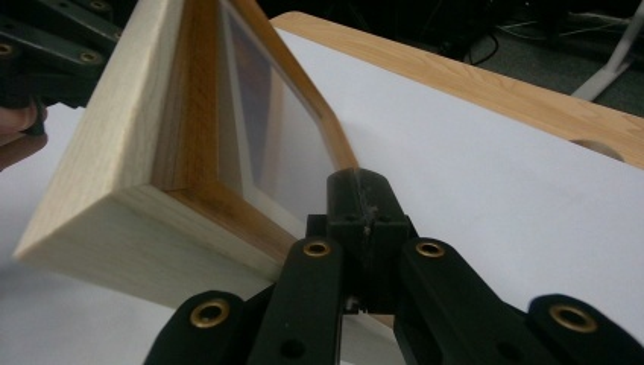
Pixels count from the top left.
[request] What's the z-distance of point (351,259) from the camera? Answer in a sentence.
[reply] It's about 82 mm away.
[request] how far between point (459,286) and point (371,306)
Tell me briefly.
[reply] Roughly 29 mm in a straight line.
[request] I need to know which is nearer the camera, point (371,306) or point (120,349). Answer in a sentence.
[reply] Point (371,306) is nearer.
[request] Report the point-to-point distance between point (421,81) and point (120,349). Tell me briefly.
[reply] 409 mm
[request] How far is point (621,318) from point (558,102)? Tell me briefly.
[reply] About 251 mm.
